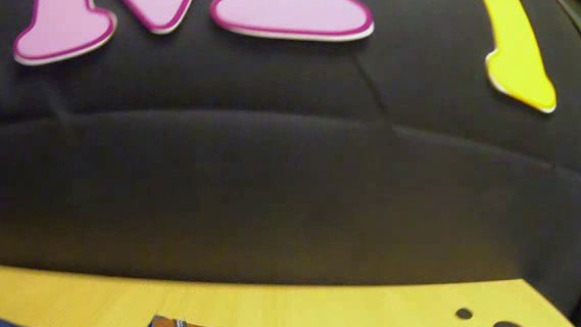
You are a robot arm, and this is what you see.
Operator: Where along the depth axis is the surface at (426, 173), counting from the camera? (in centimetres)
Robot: ~35.5 centimetres
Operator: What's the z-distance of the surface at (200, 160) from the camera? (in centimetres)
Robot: ~32.1 centimetres
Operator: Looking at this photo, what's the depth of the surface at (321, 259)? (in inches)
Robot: ~15.3 inches
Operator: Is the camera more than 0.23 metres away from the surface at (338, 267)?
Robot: yes
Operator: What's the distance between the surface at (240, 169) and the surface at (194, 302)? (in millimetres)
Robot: ~195 millimetres
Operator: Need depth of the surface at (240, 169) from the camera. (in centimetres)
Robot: ~33.0 centimetres
